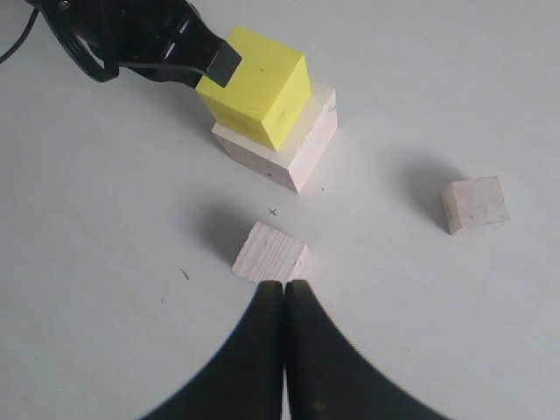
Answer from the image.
Treating the picture as a map oriented with south at the top, which is further south: the tiny pale wooden cube at pixel 475,207 or the top cube at pixel 263,100?
The top cube.
In a selfie-style mirrored version of this photo, is the tiny pale wooden cube at pixel 475,207 on the left side?
Yes.
To grab the tiny pale wooden cube at pixel 475,207 from the side while staying clear of the top cube at pixel 263,100, approach from its left or right side, camera's view?
Right.
If you cropped rows off the bottom of the photo one at a time, which of the tiny pale wooden cube at pixel 475,207 or the top cube at pixel 263,100 would disappear first?
The tiny pale wooden cube.
